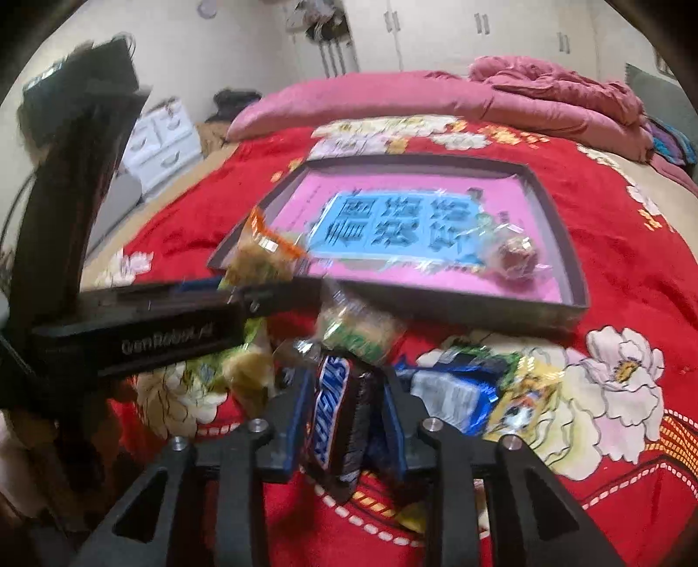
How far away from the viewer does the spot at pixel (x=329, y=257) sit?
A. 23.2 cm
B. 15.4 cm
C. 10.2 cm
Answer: A
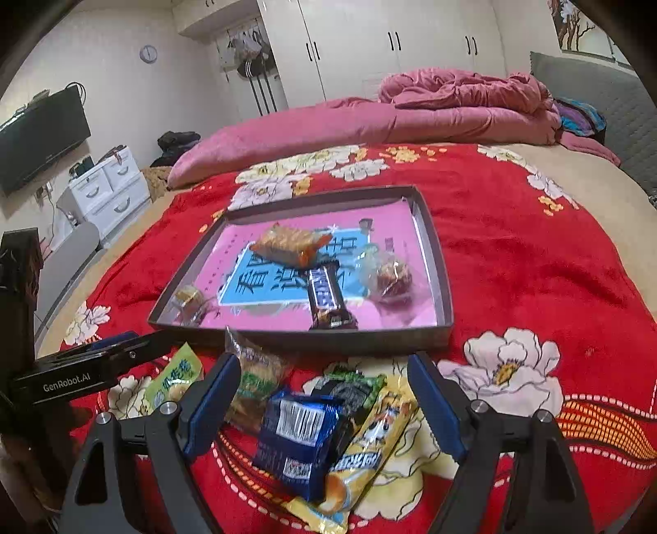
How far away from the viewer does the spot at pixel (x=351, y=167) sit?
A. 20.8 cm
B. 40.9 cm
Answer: B
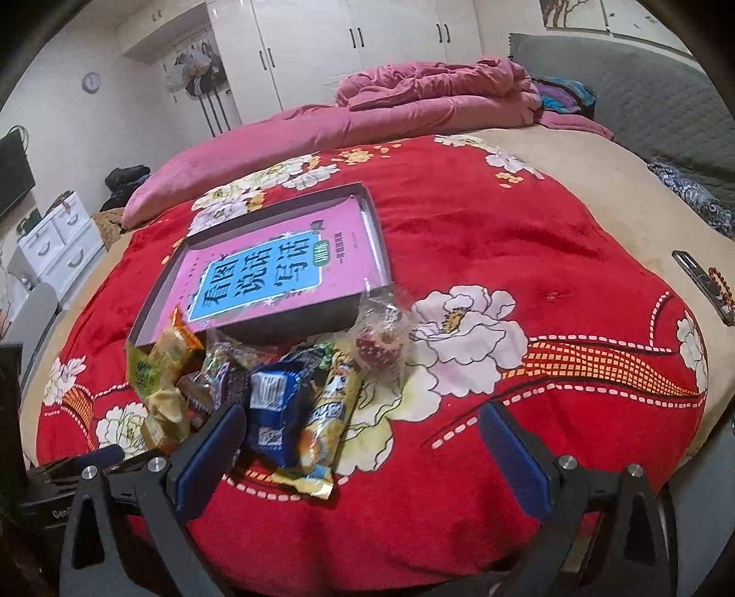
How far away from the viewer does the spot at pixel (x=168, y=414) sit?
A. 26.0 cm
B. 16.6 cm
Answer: B
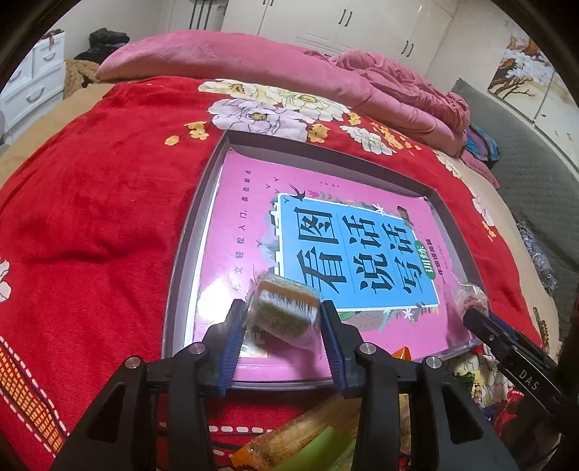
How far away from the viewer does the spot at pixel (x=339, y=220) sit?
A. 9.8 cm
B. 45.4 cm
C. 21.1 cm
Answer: C
